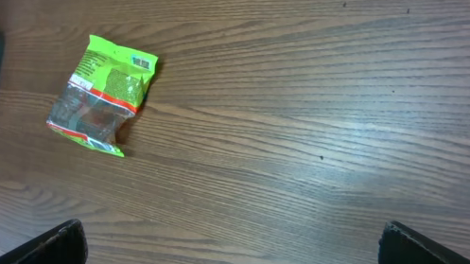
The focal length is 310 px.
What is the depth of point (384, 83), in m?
0.332
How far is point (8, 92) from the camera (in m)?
0.579
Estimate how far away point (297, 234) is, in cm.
34.7
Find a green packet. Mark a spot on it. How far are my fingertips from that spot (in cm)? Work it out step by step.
Where the fingertips would meet: pixel (230, 237), depth ≈ 9.5 cm
Green packet: pixel (99, 100), depth ≈ 44.1 cm
Ahead = object depth - fingertip depth = 44.1 - 9.5 = 34.6 cm
Right of the fingertips ≈ -18.9 cm
Down from the fingertips ≈ -6.9 cm
Total distance = √(ahead² + right² + down²) = √(34.6² + (-18.9)² + (-6.9)²) = 40.0 cm
